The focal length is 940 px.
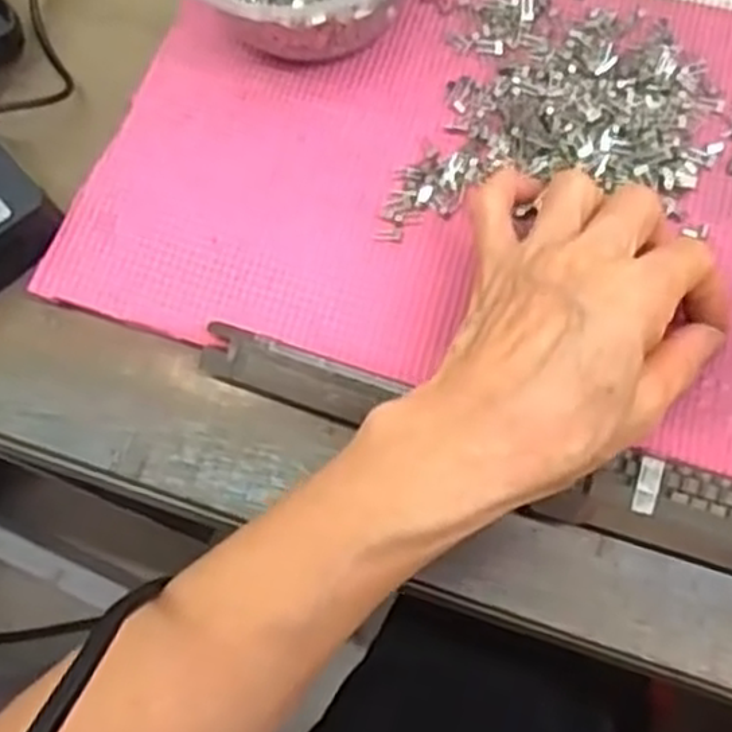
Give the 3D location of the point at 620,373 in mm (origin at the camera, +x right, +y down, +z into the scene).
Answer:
(83, 2, 297)

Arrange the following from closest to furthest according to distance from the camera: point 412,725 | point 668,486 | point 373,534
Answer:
point 373,534, point 668,486, point 412,725

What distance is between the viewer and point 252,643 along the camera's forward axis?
11.82 inches

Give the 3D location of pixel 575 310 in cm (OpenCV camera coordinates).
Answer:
(6.8, -1.8, 29.9)

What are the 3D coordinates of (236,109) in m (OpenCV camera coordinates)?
(-0.058, -0.117, 0.425)

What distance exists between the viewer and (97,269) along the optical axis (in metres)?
0.401

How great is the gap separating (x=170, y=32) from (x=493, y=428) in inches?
10.38

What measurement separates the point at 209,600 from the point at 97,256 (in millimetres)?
163

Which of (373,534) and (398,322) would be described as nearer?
(373,534)

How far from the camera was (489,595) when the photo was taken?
1.146 ft

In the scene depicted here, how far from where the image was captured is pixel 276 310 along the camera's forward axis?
390mm

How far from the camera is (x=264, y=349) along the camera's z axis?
14.78 inches

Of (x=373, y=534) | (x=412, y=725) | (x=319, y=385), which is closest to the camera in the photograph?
(x=373, y=534)

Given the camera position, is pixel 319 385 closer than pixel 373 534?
No

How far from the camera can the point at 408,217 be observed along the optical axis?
0.392m

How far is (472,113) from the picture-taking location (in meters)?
0.403

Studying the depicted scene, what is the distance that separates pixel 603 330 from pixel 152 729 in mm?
185

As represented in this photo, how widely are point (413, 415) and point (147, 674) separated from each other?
0.114m

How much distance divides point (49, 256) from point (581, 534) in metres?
0.247

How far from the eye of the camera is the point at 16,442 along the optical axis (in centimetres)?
40.4

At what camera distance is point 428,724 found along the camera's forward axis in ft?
1.825

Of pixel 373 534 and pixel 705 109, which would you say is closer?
pixel 373 534

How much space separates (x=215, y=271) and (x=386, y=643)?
280 mm
